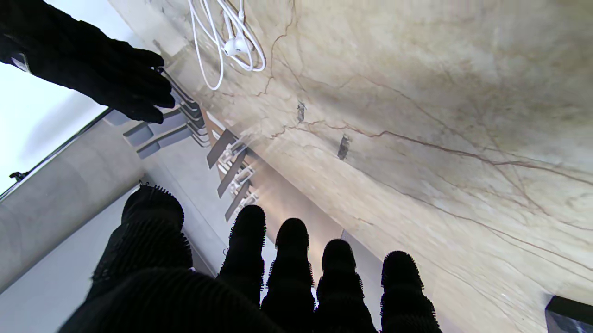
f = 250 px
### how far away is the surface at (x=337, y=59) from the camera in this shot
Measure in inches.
The surface at (x=337, y=59) sits about 5.7 in away.

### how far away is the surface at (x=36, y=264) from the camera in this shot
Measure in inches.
The surface at (x=36, y=264) sits about 27.9 in away.

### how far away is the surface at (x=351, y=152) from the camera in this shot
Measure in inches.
The surface at (x=351, y=152) sits about 8.8 in away.

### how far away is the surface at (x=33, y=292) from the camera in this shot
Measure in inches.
The surface at (x=33, y=292) sits about 26.1 in away.

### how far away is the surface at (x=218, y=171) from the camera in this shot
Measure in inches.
The surface at (x=218, y=171) sits about 28.7 in away.

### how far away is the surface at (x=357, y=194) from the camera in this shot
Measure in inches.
The surface at (x=357, y=194) sits about 11.7 in away.

